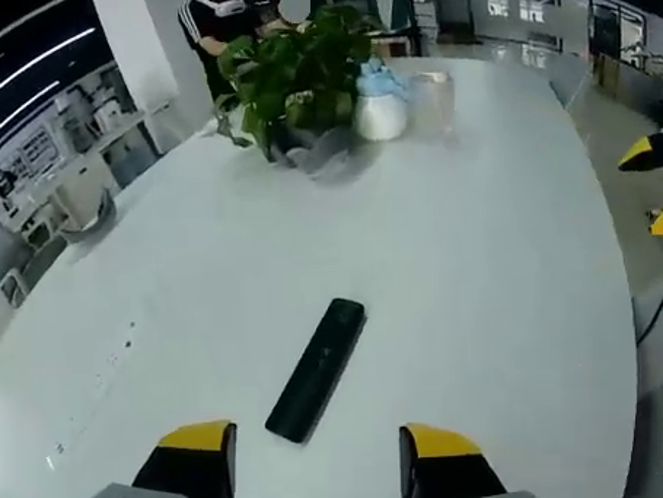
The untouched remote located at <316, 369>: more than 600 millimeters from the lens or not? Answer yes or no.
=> No
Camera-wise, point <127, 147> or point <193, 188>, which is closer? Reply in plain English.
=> In the comparison between point <127, 147> and point <193, 188>, the closer to the camera is point <193, 188>.
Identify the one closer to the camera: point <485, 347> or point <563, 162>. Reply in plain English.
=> Between point <485, 347> and point <563, 162>, the lens is nearest to point <485, 347>.
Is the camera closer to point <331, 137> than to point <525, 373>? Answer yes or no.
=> No
